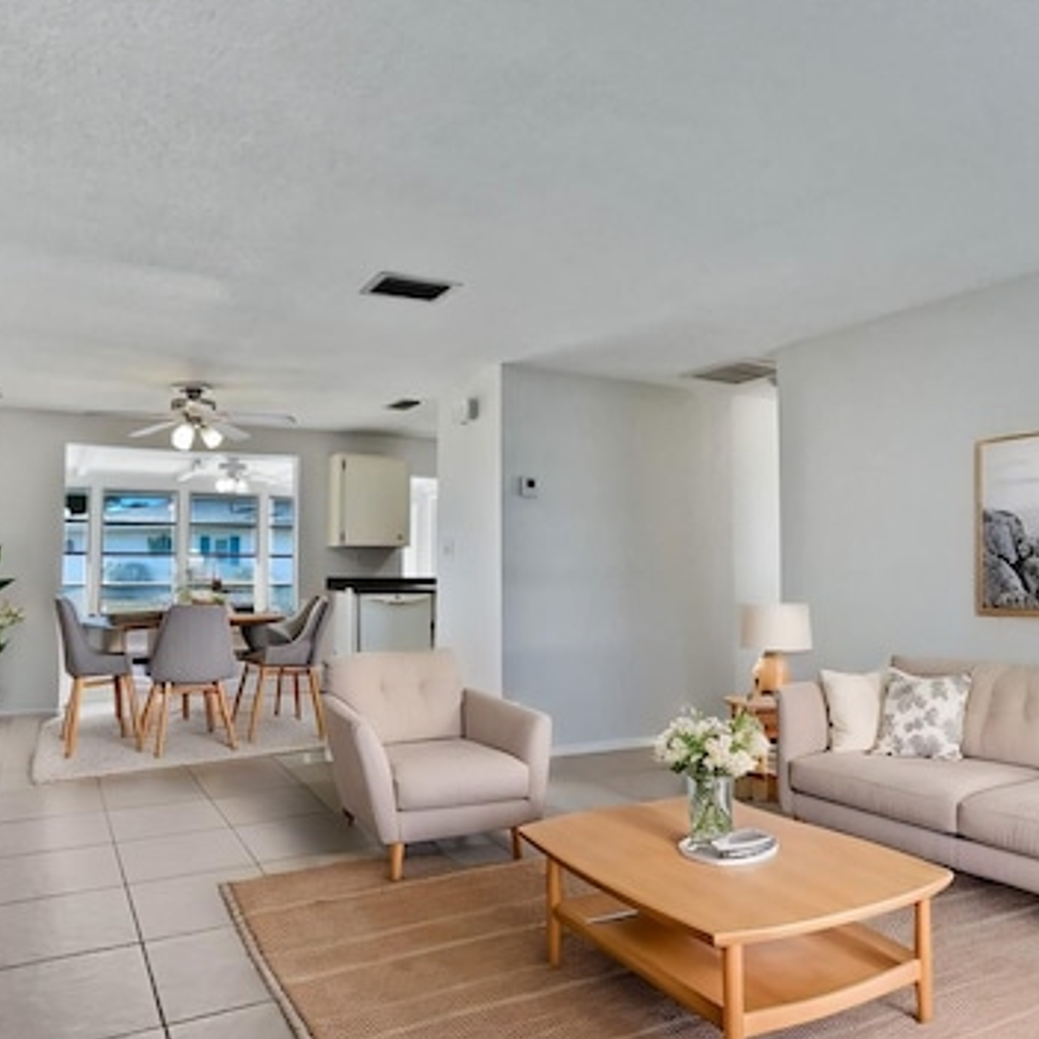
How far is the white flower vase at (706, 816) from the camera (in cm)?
238.5
